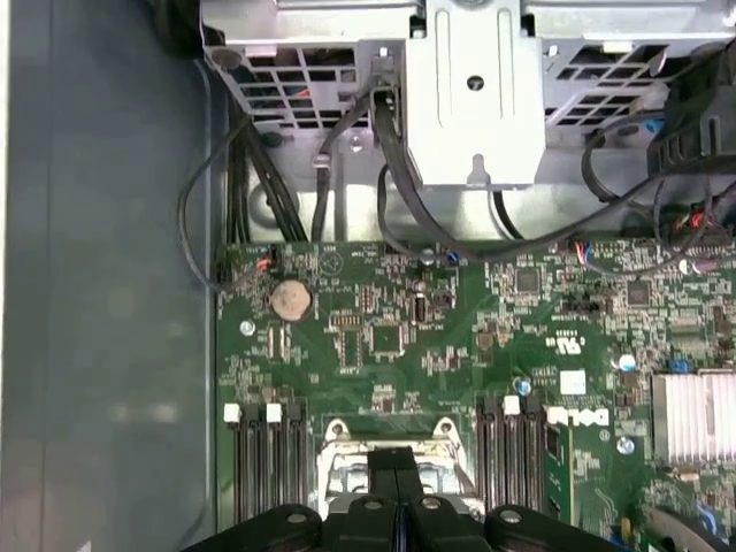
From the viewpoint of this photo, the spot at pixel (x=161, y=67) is 178 mm away.
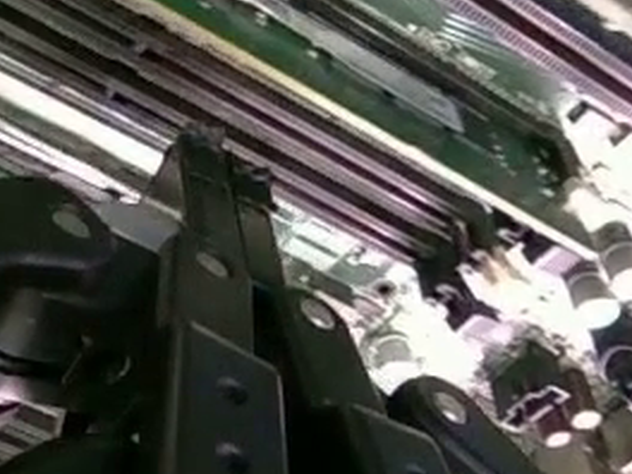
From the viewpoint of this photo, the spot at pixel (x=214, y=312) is 105 mm away.
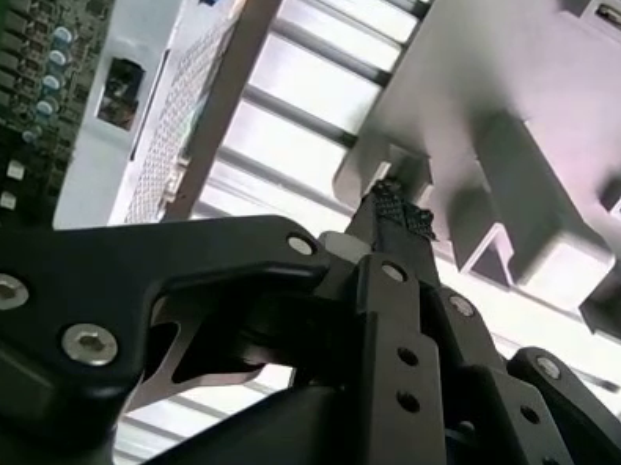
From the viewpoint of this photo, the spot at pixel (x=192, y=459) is 69 mm away.
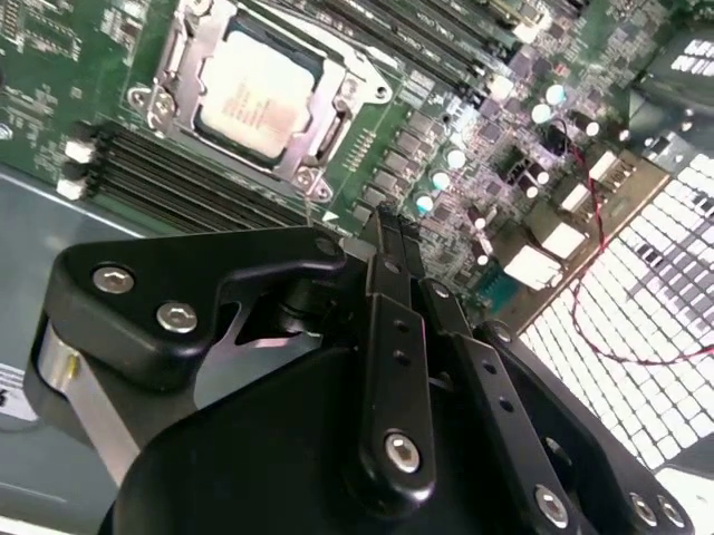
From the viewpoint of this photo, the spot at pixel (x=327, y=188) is 220 mm away.
